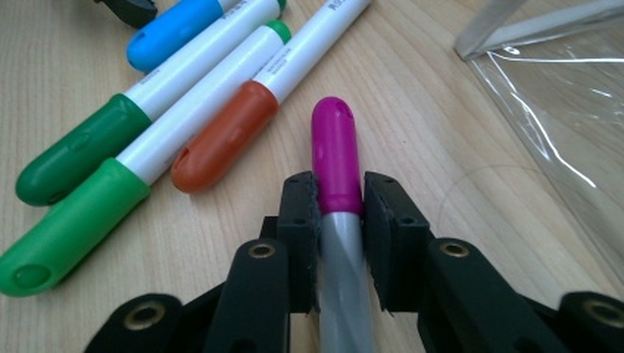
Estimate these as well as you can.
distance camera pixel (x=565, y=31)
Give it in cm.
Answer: It's about 15.0 centimeters away.
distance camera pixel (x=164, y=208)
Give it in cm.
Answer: It's about 11.4 centimeters away.
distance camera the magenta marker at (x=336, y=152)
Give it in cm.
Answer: It's about 9.5 centimeters away.
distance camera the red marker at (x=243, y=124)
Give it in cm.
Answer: It's about 11.4 centimeters away.
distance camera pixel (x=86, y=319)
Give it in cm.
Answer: It's about 9.8 centimeters away.
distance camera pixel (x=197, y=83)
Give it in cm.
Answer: It's about 12.2 centimeters away.
